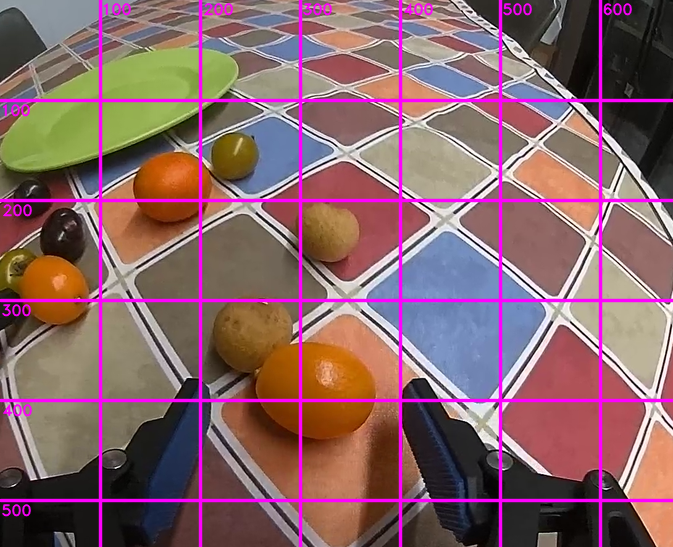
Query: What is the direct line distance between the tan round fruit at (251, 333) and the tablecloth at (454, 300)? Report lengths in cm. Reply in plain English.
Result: The tan round fruit at (251, 333) and the tablecloth at (454, 300) sit about 9.2 cm from each other.
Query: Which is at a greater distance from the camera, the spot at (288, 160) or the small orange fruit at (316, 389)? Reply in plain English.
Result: Of the spot at (288, 160) and the small orange fruit at (316, 389), the one with the larger depth is the spot at (288, 160).
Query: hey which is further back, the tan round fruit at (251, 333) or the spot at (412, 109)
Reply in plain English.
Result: Ranking the tan round fruit at (251, 333) and the spot at (412, 109) by depth, the farther comes out as the spot at (412, 109).
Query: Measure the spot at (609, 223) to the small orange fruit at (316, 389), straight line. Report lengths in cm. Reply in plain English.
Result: A string stretched from the spot at (609, 223) to the small orange fruit at (316, 389) would measure 23.7 cm.
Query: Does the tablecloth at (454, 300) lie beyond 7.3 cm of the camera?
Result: Yes.
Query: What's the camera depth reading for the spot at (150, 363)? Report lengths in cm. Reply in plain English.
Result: The picture puts the spot at (150, 363) at a depth of 13.6 cm.
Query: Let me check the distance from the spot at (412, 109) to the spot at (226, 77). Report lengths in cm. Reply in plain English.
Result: distance from the spot at (412, 109) to the spot at (226, 77) is roughly 15.1 cm
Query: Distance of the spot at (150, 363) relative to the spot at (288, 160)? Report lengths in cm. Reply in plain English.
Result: The vector from the spot at (288, 160) to the spot at (150, 363) has a length of 14.6 cm.
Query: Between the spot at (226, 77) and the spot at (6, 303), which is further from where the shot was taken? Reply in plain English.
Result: Of the spot at (6, 303) and the spot at (226, 77), the one farther from the camera is the spot at (226, 77).
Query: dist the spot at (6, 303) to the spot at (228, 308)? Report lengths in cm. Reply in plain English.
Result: The real-world distance between the spot at (6, 303) and the spot at (228, 308) is approximately 10.8 cm.
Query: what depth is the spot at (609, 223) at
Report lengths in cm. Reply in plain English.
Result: Seen from the camera, the spot at (609, 223) lies at a depth of 21.7 cm.
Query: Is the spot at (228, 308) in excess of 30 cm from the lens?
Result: No.
